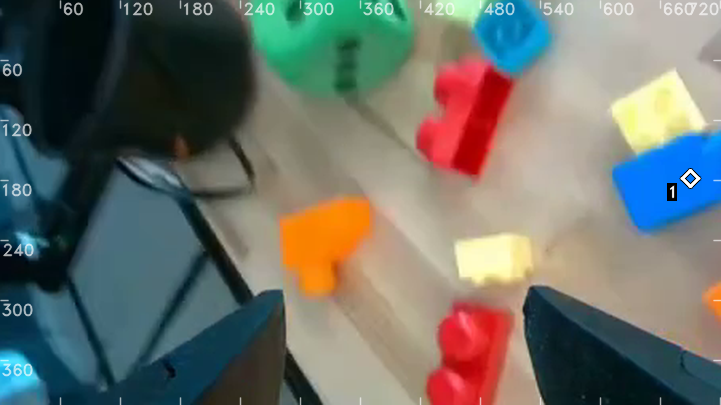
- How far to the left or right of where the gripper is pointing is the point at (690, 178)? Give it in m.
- About 0.131 metres right.
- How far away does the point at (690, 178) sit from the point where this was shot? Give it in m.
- I'd estimate 0.228 metres.
